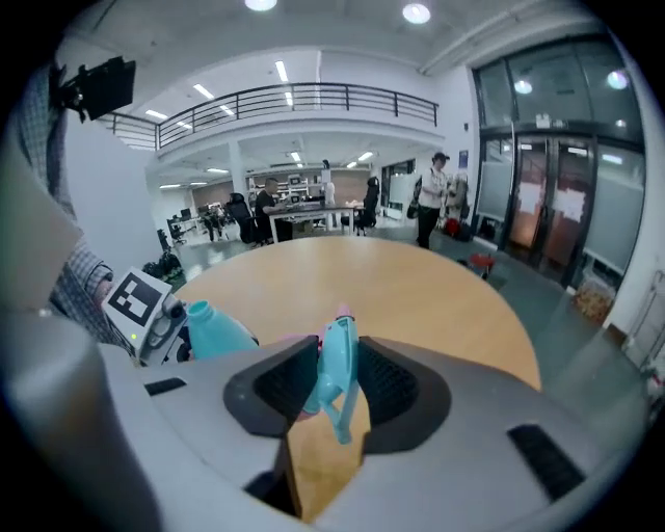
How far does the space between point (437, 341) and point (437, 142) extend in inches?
208.87

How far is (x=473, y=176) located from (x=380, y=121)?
2.539 meters

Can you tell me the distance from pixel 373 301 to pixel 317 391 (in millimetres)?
289

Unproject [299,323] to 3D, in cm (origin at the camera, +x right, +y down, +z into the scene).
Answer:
(-7.5, 12.5, 30.6)

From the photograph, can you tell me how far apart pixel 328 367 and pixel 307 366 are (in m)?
0.017

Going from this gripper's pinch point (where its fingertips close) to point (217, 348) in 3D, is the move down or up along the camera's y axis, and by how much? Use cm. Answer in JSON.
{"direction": "down", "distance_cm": 3.6}

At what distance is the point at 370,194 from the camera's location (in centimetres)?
252.0

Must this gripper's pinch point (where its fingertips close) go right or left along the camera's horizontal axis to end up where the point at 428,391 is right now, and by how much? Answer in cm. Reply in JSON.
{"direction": "right", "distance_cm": 4.4}

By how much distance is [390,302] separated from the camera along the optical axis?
1.187 ft

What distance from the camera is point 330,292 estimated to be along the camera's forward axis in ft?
1.320

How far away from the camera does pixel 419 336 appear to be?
0.273 metres

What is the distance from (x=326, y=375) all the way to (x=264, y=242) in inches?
107.87

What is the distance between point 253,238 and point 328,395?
267.9cm

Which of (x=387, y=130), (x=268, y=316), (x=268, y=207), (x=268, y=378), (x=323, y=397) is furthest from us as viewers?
(x=387, y=130)

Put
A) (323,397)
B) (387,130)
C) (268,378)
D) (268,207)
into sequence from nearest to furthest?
(268,378) → (323,397) → (268,207) → (387,130)

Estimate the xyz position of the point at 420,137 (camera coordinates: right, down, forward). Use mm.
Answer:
(2207, -3307, 3197)

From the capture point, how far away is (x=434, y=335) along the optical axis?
0.888 ft

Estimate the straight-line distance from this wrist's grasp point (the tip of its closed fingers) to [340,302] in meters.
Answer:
0.262

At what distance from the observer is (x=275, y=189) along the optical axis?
7.515ft

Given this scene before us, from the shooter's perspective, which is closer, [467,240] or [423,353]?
[423,353]

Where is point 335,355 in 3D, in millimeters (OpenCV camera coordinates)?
(-1, 66, 103)

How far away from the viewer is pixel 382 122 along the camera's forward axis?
2.881 metres

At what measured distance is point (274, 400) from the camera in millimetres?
63

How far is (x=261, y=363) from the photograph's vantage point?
65mm

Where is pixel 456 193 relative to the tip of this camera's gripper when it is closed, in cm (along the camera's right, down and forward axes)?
(297.5, -176.6, 303.8)

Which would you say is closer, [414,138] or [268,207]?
[268,207]

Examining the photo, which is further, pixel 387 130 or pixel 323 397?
pixel 387 130
